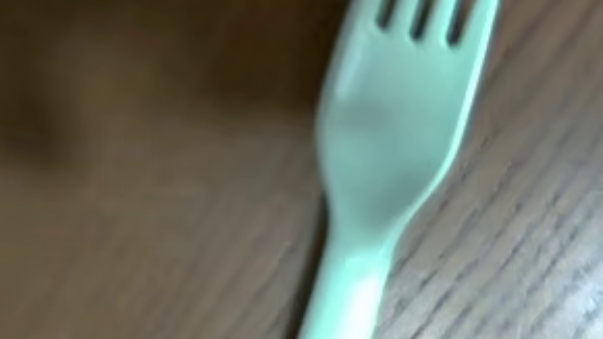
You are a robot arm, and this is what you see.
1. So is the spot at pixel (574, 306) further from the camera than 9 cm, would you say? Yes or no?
Yes.
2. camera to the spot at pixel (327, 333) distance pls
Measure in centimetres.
13.6 cm.
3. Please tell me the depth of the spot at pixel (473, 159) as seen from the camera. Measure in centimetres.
12.7 cm.
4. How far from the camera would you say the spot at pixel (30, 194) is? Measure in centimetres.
13.6 cm.
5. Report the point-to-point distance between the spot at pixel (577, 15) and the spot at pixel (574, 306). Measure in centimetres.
5.7 cm.
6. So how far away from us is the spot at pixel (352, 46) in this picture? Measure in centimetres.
12.1 cm.
